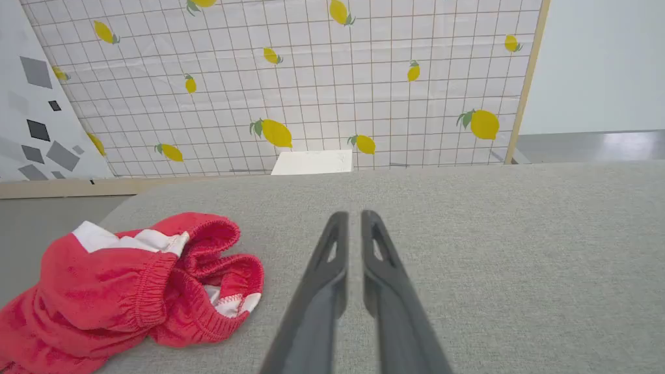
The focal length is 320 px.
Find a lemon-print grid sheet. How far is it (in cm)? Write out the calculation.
Position in the image: (287, 69)
Edges: (58, 76), (524, 76)
Apparent size = 524 - 58 = 466 px
Actual size ~ 124.1 cm
Distance = focal length * actual size / apparent size = 320 * 124.1 / 466 = 85.2 cm
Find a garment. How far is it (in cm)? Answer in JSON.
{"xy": [133, 283], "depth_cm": 21.5}
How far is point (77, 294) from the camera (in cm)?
21.6
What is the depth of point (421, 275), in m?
0.271
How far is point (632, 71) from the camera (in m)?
0.944
